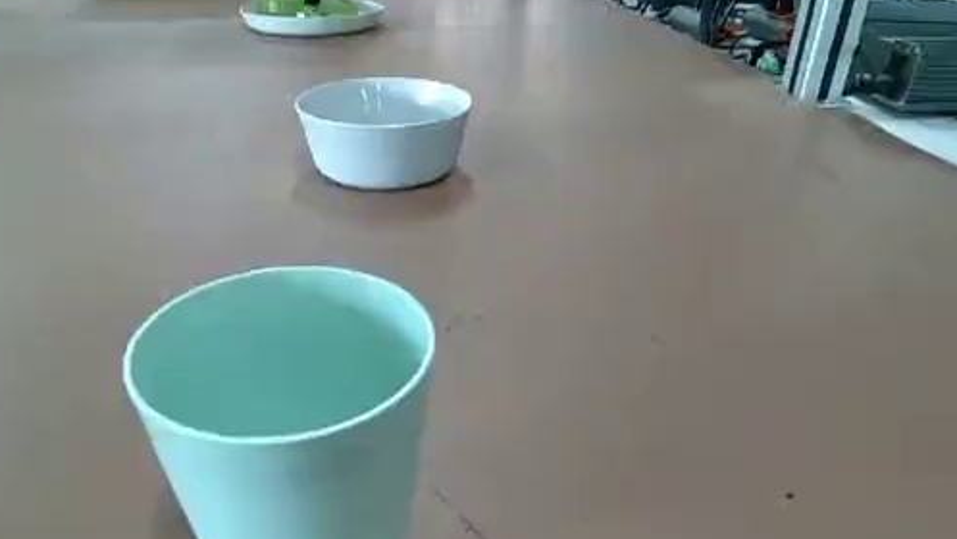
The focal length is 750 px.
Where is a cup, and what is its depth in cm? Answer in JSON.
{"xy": [274, 382], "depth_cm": 23.2}
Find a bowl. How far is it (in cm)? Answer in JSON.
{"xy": [382, 135], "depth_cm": 45.4}
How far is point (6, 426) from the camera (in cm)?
28.7
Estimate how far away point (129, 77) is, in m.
0.73
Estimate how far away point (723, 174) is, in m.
0.53
